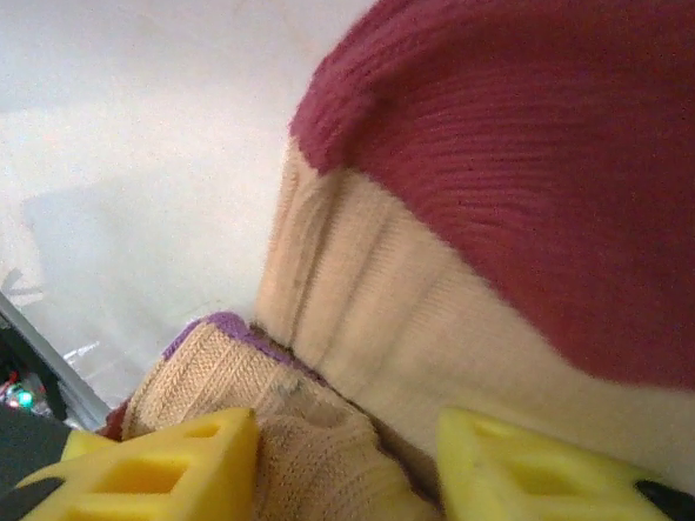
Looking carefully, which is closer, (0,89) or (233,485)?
(233,485)

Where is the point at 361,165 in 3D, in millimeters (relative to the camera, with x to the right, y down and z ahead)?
(2, -17, 81)

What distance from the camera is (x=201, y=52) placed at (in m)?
0.103

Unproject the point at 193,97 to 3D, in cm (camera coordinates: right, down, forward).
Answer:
(-3.7, -4.0, 11.2)

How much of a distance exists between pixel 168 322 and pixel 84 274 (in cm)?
7.5

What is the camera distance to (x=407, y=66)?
0.067 meters

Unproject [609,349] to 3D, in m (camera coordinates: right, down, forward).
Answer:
(0.038, 0.013, 0.067)

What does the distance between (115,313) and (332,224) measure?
6.31 inches

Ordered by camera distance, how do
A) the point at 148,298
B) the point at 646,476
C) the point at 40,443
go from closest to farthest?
the point at 646,476, the point at 40,443, the point at 148,298

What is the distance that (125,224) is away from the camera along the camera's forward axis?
16.6cm

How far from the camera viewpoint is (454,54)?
63mm

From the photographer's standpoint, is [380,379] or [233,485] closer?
[233,485]

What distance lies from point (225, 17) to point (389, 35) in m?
0.045

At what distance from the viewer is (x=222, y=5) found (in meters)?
0.094

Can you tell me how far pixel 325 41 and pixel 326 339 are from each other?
6.1 cm

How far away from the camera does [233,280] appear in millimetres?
131

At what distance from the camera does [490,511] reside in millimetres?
65

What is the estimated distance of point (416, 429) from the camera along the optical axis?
10.0 cm

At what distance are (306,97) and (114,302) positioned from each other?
0.527ft

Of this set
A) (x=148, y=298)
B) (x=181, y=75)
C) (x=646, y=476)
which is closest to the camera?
(x=646, y=476)

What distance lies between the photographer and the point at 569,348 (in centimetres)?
7.1

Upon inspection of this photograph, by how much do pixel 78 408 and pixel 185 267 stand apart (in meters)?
0.276

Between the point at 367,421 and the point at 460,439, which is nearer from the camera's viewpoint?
the point at 460,439
